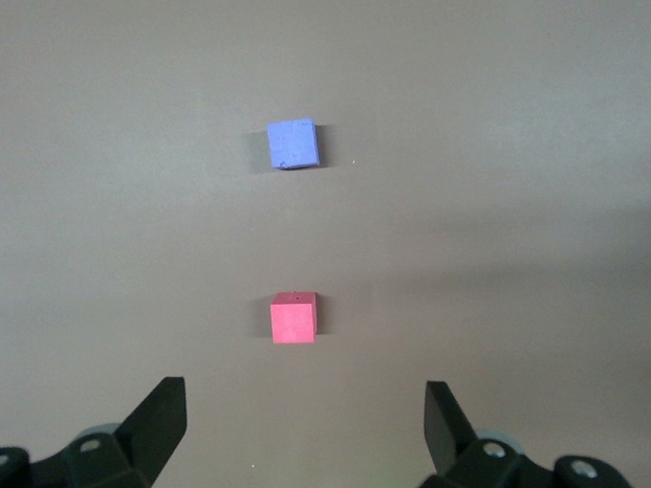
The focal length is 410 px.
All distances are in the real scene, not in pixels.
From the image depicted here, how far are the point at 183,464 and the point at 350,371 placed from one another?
336 millimetres

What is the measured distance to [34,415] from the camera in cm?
68.8

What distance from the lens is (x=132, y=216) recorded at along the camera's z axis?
62.9 centimetres

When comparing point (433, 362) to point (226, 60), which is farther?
point (433, 362)

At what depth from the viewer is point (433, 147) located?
593 millimetres

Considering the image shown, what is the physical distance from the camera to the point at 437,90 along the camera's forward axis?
1.904ft

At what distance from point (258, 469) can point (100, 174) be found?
0.547 metres

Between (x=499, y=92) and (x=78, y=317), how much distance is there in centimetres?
73.7

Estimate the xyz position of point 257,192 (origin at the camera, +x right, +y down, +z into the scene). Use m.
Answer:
(-0.102, -0.078, 0.615)

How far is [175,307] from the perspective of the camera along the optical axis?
25.52 inches

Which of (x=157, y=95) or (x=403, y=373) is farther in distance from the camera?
(x=403, y=373)

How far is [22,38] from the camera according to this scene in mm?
596

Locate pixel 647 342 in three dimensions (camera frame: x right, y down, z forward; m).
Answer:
(0.504, 0.155, 0.621)

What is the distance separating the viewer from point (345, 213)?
613 millimetres

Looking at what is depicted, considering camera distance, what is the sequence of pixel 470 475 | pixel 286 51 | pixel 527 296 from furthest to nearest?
pixel 527 296, pixel 286 51, pixel 470 475

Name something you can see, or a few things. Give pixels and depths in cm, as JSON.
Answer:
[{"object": "purple-blue cube", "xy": [294, 145], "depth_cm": 54.2}, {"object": "pinkish-red cube", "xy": [294, 316], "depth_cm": 58.0}]

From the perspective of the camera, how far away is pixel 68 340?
66.5cm

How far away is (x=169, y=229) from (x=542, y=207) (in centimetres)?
56.6
